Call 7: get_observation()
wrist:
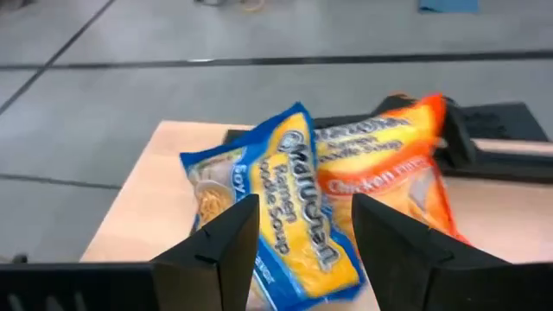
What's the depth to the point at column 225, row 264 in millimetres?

63

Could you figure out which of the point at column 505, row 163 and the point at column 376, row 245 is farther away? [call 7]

point at column 505, row 163

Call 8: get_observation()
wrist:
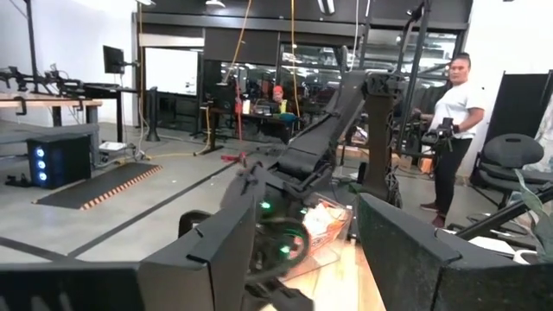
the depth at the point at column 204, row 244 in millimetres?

65

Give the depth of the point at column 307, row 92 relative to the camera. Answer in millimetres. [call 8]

4697

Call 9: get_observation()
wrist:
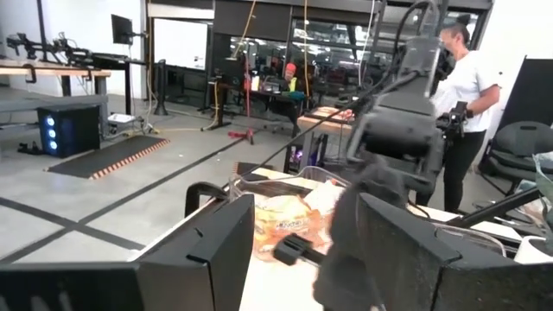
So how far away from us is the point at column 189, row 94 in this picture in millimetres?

5395

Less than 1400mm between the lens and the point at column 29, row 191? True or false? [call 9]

False

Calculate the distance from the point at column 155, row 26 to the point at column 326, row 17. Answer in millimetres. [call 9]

2937

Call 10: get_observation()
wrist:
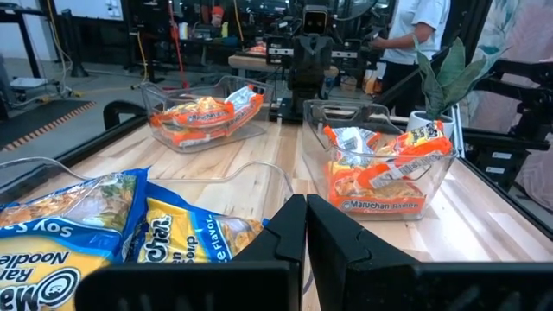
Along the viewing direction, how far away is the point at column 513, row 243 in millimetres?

380

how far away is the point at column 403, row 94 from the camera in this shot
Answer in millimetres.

743

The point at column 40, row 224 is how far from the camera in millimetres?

177

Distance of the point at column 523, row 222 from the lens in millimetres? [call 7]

237

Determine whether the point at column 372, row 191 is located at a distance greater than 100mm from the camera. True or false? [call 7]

True

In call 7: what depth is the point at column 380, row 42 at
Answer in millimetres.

1714

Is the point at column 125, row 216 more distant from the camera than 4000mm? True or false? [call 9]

False

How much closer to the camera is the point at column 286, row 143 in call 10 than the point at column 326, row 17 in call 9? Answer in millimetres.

3820

